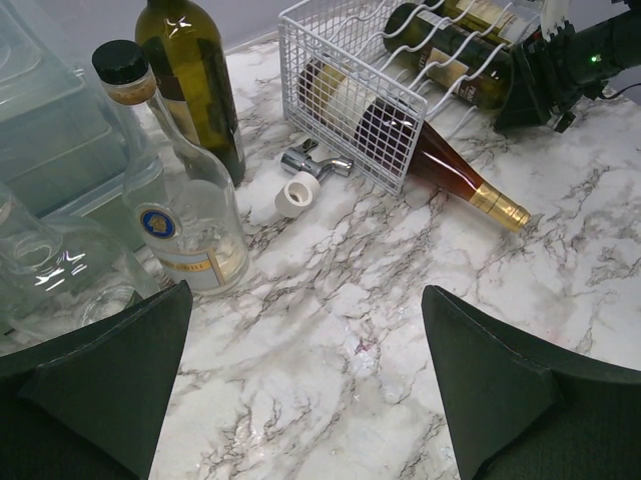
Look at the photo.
Looking at the olive-green wine bottle @ column 176, row 34 and the black cap @ column 118, row 60, the one closer to the robot's fingers is the black cap.
From the hand's current position, the gold cap @ column 488, row 199 is to the right.
